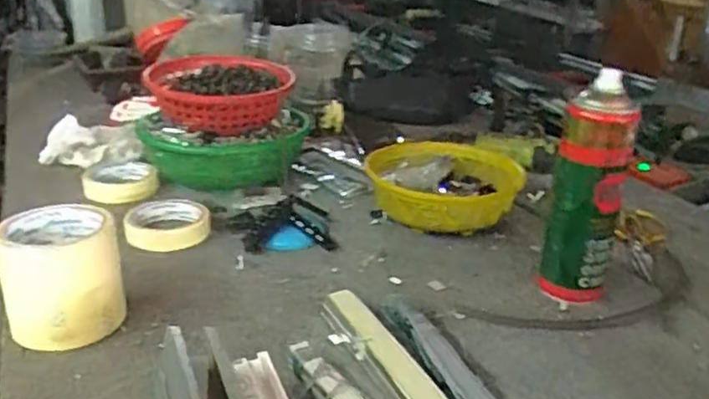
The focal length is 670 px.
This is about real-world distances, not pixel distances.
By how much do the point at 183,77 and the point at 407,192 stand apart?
379 millimetres

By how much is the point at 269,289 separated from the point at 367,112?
25.64 inches

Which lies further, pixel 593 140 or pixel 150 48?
pixel 150 48

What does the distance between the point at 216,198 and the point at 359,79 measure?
19.04 inches

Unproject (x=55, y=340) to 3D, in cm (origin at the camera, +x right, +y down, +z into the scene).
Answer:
(-24.6, 11.6, 55.3)

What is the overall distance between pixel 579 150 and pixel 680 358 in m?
0.203

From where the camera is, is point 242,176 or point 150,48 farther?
point 150,48

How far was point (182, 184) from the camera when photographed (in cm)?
87.1

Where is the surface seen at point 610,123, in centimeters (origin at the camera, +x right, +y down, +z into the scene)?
(23.2, -6.9, 60.3)

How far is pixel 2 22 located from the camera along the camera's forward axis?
6.078 ft

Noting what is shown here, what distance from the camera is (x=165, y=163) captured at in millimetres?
848

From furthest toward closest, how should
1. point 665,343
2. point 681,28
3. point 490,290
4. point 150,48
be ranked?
point 681,28 → point 150,48 → point 490,290 → point 665,343

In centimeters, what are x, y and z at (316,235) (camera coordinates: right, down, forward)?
(-4.3, 4.1, 75.9)

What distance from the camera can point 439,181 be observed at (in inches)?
34.38

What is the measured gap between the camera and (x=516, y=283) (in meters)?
0.697

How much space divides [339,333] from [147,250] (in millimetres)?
262

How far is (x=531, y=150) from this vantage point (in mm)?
1014

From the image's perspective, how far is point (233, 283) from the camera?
2.238ft

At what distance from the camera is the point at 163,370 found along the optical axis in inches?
17.97

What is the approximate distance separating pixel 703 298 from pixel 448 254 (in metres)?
0.264

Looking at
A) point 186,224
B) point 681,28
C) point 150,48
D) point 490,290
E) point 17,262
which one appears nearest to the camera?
point 17,262

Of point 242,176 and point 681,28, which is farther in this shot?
point 681,28

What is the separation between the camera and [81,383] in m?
0.519
